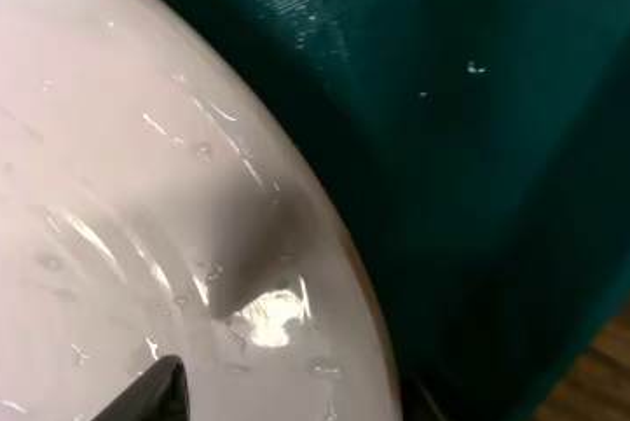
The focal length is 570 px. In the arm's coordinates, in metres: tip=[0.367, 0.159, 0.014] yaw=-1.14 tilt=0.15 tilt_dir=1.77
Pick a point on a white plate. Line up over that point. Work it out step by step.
White plate: at (37, 177)
Where the gripper would land: (294, 360)
Gap right in the image ≈ -0.049 m
Gap up in the image ≈ 0.030 m
Image right, in the arm's axes = (cos(yaw), sin(yaw)) = (cos(-1.14), sin(-1.14)) = (0.418, -0.909)
Image up, in the arm's axes = (-sin(yaw), cos(yaw)) = (0.909, 0.418)
Move = gap right × image right + gap up × image up = -0.049 × (0.418, -0.909) + 0.030 × (0.909, 0.418) = (0.007, 0.057) m
Target = tip + move = (0.367, 0.159) + (0.007, 0.057) = (0.374, 0.216) m
Distance to move = √(0.007² + 0.057²) = 0.057 m
Lined up before the move (within 0.02 m)? 0.057 ≥ 0.02, so no
